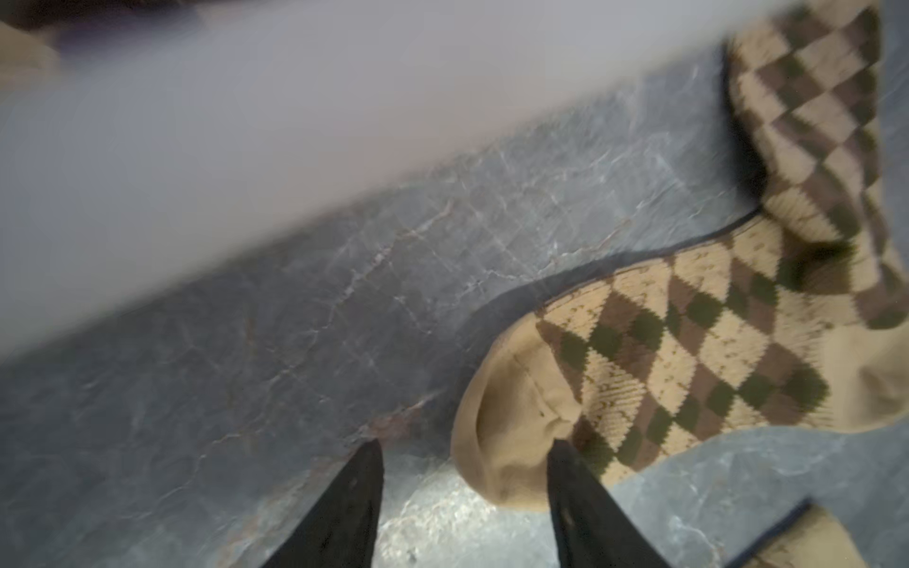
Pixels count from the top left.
How far the fingers are from the argyle sock at x=753, y=330, in inches?
5
